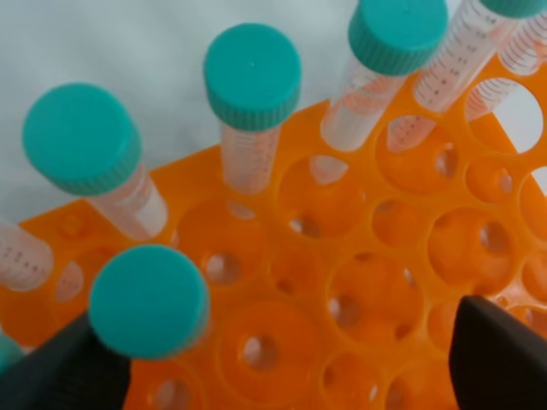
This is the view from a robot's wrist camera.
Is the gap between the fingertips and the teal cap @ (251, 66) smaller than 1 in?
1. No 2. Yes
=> 1. No
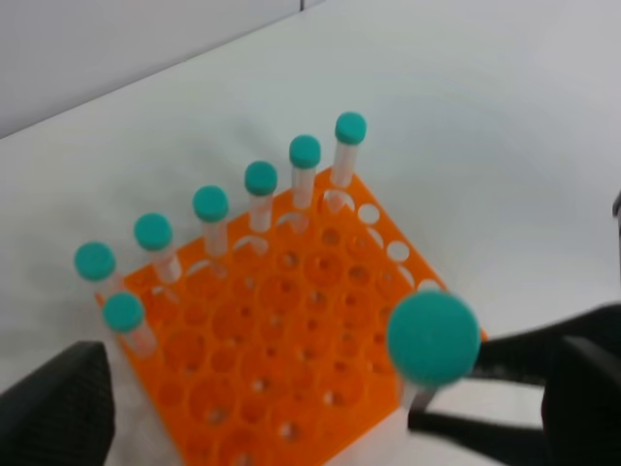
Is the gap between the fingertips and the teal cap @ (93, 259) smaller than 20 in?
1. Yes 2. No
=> 1. Yes
